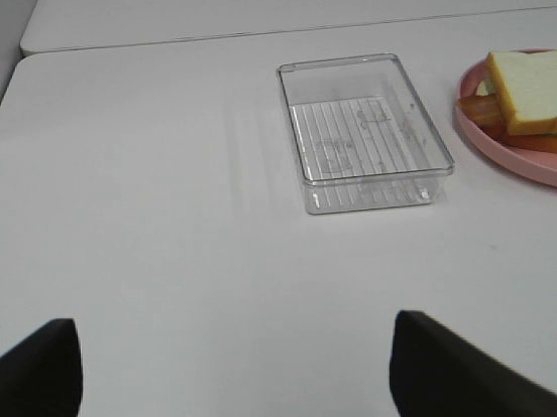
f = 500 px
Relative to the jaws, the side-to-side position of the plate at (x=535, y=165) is 11 inches to the right.
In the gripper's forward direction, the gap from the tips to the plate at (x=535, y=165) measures 14 inches.
